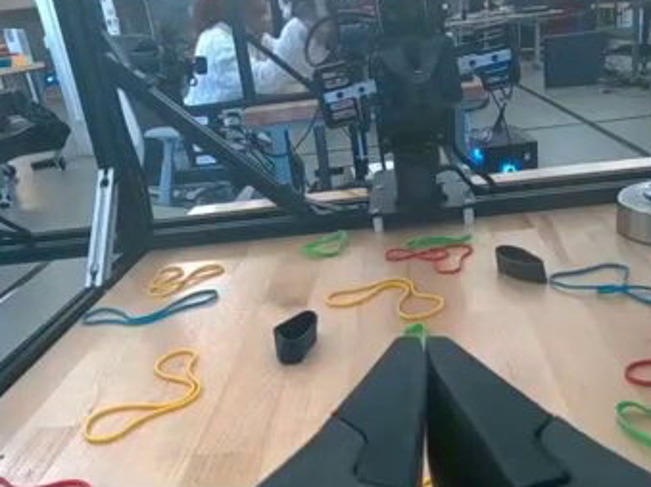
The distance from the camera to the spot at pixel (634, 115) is 153.9 inches.
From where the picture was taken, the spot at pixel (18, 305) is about 118.7 inches away.
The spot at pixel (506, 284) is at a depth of 21.8 inches.
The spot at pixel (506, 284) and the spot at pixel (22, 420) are 15.8 inches apart.
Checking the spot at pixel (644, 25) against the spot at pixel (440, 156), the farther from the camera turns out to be the spot at pixel (644, 25).
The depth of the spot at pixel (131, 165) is 30.3 inches.
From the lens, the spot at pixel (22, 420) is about 18.1 inches away.
